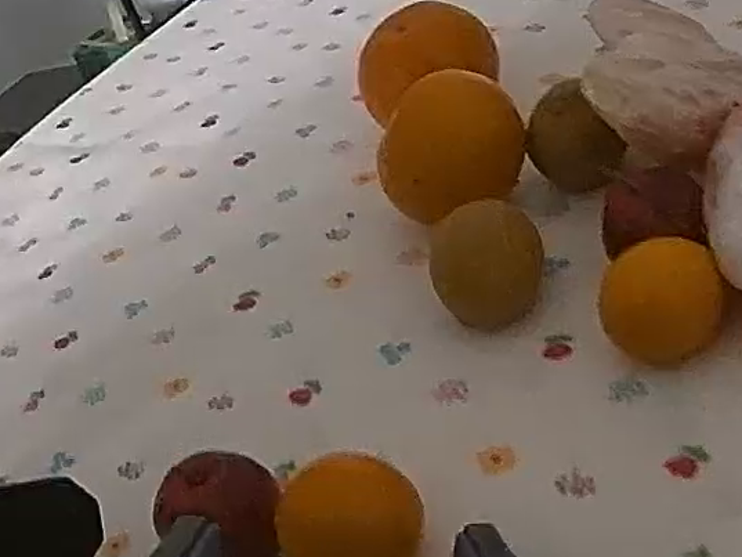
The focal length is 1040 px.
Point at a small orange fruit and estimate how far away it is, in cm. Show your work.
Position in the image: (430, 35)
Edges: (358, 81), (487, 26)
Apparent size = sqrt((487 - 358)^2 + (81 - 26)^2) = 140 px
Physical size ≈ 4.0 cm
Depth = focal length * physical size / apparent size = 1040 * 4.0 / 140 = 29.7 cm
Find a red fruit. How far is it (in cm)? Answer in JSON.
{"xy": [231, 491], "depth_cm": 18.9}
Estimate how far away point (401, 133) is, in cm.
25.2
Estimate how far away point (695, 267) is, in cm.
19.1
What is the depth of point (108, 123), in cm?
41.4
